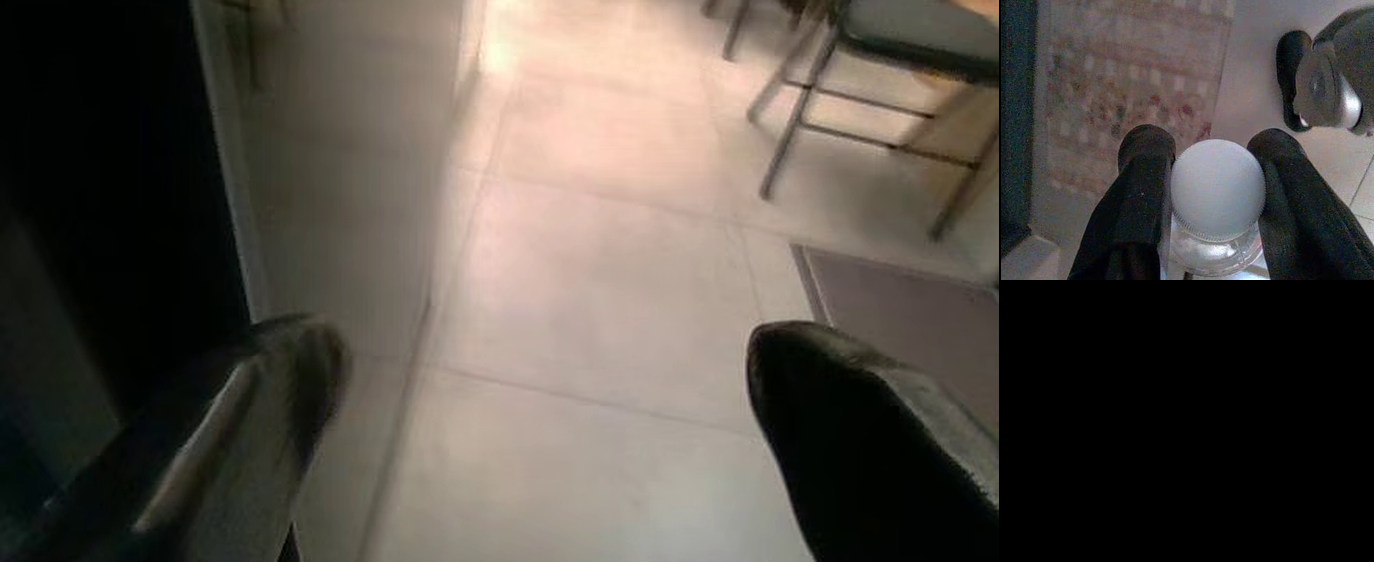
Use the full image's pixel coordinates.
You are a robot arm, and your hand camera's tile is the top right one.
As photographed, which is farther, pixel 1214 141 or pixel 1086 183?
pixel 1086 183

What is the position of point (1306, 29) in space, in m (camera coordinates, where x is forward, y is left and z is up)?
(0.537, -0.224, 0.208)

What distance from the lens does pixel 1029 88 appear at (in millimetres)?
685

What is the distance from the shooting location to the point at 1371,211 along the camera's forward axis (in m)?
0.622

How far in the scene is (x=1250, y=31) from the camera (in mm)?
555

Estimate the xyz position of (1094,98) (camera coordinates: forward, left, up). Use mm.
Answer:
(681, 216, 97)

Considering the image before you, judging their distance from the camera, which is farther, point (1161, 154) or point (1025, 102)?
point (1025, 102)

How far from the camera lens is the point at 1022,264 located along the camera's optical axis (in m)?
0.794

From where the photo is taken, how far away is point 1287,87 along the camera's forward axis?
55.9cm

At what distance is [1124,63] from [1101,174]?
289 millimetres

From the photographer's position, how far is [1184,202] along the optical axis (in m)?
0.079

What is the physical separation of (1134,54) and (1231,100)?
229mm

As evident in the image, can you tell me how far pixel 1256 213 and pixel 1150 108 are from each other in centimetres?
59.6

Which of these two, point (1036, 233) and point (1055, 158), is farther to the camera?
point (1036, 233)

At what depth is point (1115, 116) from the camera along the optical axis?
0.685 m

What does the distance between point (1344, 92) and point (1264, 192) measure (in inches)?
7.51

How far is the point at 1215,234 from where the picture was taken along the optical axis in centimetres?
7.8
